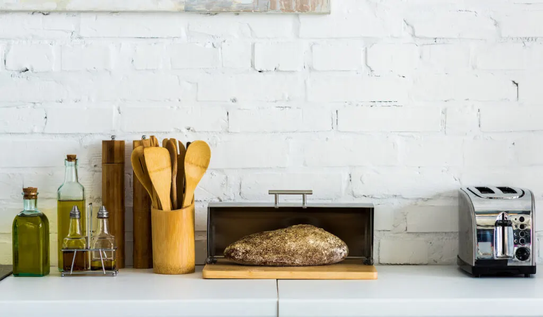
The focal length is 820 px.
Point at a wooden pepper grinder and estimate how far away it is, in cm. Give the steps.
Position in the image: (115, 191)
Opposite edges: (112, 135), (119, 268)
Span in the image = sqrt((119 - 112)^2 + (268 - 135)^2) = 133 px
Actual span: about 30.5 cm
Distance = focal length * actual span / span in the image = 820 * 30.5 / 133 = 188.0 cm
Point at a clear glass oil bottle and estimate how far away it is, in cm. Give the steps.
Position in the image: (68, 202)
Opposite edges: (61, 270), (73, 155)
Span in the image = sqrt((73 - 61)^2 + (270 - 155)^2) = 116 px
Actual span: about 26.0 cm
Distance = focal length * actual span / span in the image = 820 * 26.0 / 116 = 183.8 cm
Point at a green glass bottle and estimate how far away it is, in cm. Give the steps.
Position in the image: (30, 238)
Opposite edges: (30, 187), (30, 275)
Span in the image = 275 - 187 = 88 px
Actual span: about 19.2 cm
Distance = focal length * actual span / span in the image = 820 * 19.2 / 88 = 178.9 cm
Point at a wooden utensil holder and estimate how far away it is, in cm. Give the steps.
Position in the image: (173, 241)
Opposite edges: (173, 274), (174, 210)
Span in the image = sqrt((174 - 173)^2 + (274 - 210)^2) = 64 px
Actual span: about 13.9 cm
Distance = focal length * actual span / span in the image = 820 * 13.9 / 64 = 178.1 cm
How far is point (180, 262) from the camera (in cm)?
180.5
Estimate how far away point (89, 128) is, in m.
1.94
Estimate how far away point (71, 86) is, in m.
1.95
